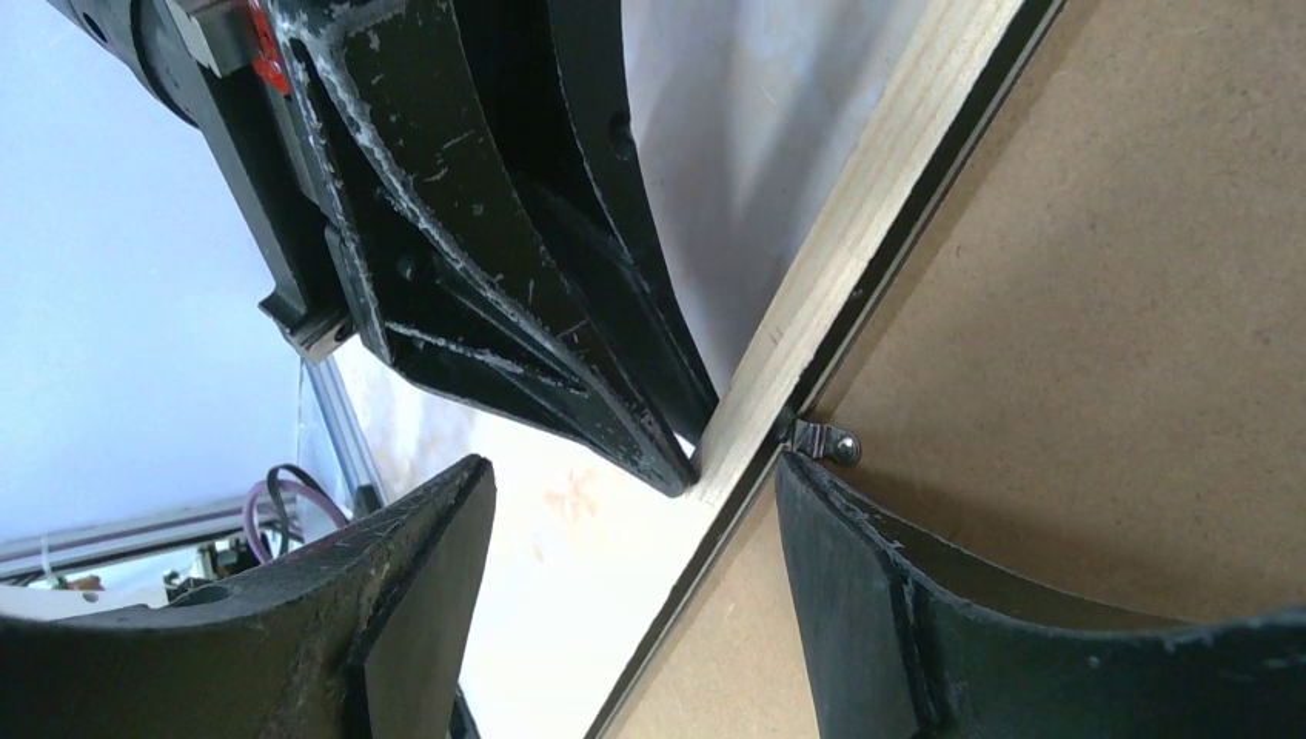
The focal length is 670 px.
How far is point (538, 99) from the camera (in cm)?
12.4
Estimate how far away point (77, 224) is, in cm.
46.4
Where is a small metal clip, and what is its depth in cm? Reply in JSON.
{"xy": [818, 439], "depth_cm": 14.0}
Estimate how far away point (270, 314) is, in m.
0.15
